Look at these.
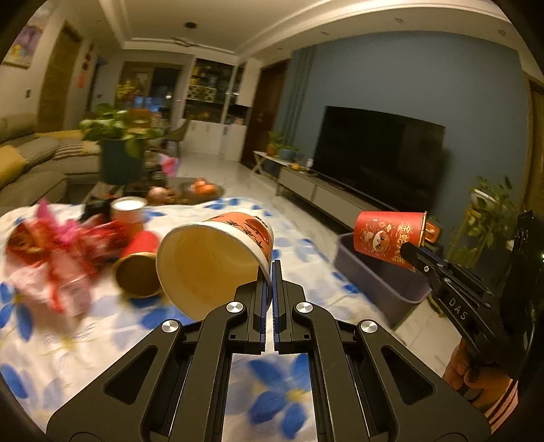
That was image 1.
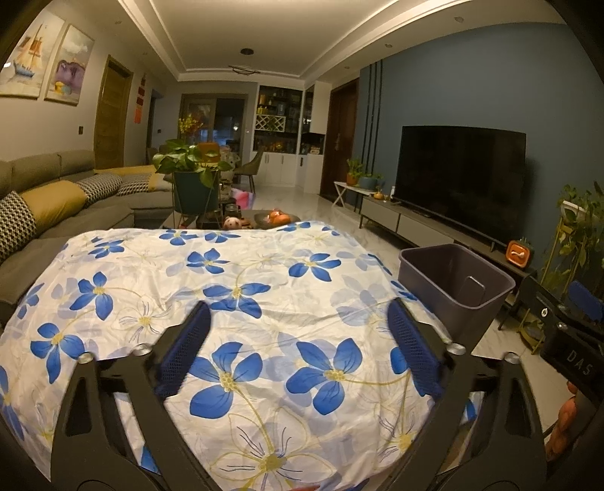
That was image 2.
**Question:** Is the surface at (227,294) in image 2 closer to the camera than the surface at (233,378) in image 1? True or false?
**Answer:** false

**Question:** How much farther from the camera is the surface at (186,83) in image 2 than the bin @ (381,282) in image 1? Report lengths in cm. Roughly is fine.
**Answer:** 347 cm

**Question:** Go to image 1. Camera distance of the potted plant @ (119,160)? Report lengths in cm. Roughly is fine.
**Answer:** about 50 cm

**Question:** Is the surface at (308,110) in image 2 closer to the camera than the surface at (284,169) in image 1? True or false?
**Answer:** false

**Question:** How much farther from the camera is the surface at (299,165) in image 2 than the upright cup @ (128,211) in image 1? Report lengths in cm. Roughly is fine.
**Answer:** 483 cm

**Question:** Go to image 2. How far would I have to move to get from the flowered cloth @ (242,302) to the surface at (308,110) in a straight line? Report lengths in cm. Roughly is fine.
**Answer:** about 518 cm

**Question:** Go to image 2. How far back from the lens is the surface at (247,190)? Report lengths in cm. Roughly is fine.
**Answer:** about 407 cm

